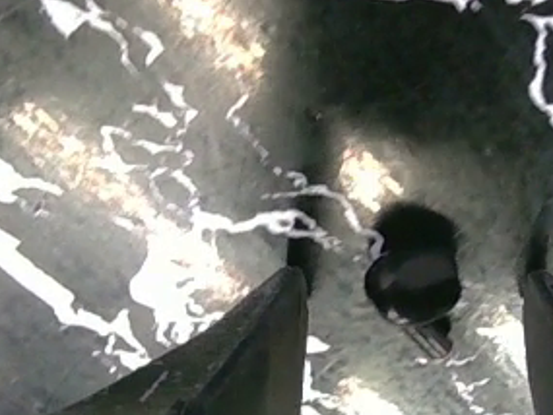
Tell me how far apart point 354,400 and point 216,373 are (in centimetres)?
8.3

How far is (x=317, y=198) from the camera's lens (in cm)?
14.1

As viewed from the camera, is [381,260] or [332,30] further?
[381,260]

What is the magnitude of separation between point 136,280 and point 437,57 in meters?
0.077

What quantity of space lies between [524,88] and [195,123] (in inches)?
2.22

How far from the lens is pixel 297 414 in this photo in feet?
0.460

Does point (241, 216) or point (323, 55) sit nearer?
point (323, 55)

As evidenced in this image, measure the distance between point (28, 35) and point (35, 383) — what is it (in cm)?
8.8

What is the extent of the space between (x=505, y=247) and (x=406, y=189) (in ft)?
0.075

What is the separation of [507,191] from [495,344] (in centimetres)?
4.0

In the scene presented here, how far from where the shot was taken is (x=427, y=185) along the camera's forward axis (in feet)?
0.441

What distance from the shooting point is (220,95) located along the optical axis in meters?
0.131

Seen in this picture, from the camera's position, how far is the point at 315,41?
0.122 m

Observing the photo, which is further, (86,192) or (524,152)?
(86,192)

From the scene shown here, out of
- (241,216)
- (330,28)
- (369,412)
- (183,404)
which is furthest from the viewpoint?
(369,412)

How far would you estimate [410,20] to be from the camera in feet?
0.382

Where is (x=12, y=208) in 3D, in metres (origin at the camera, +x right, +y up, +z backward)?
(-0.049, 0.000, -0.154)

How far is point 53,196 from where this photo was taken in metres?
0.151

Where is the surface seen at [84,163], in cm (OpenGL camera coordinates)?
(-3.4, 0.8, -14.5)

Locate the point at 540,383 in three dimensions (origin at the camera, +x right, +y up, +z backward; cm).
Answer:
(4.3, -2.9, -12.1)

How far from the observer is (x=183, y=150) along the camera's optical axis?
13.9cm

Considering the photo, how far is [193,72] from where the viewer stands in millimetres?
129

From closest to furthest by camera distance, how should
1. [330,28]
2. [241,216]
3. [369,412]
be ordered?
[330,28] < [241,216] < [369,412]
